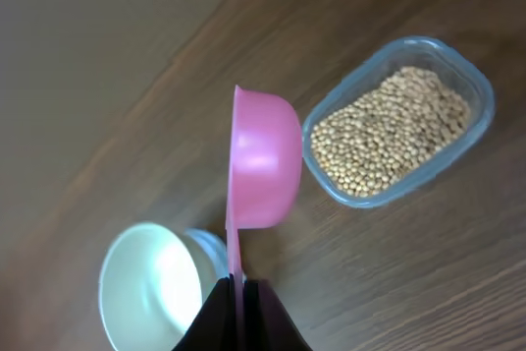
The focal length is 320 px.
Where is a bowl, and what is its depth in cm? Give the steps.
Location: (420, 52)
Edge pixels: (354, 70), (437, 174)
Apparent span = √((437 - 354)² + (174 - 70)²) = 133 px
Physical span ≈ 12.4 cm
Depth = focal length × physical span / apparent span = 320 × 12.4 / 133 = 29.8 cm
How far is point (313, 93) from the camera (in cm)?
40.8
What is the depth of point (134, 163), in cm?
56.4
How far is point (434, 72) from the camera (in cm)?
30.4
